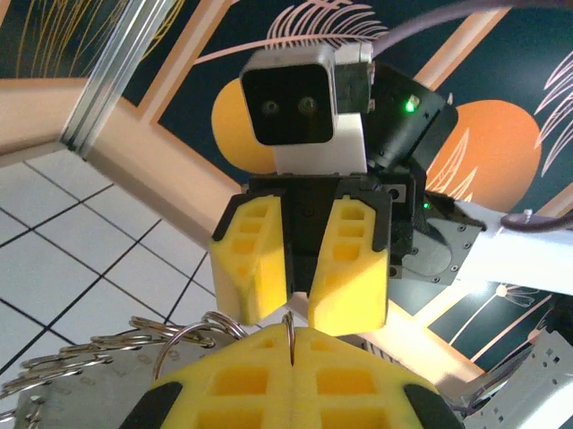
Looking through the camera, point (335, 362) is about 72 millimeters away.
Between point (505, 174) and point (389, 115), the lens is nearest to point (389, 115).
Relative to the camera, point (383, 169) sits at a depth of 244 millimeters.
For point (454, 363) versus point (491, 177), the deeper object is point (454, 363).
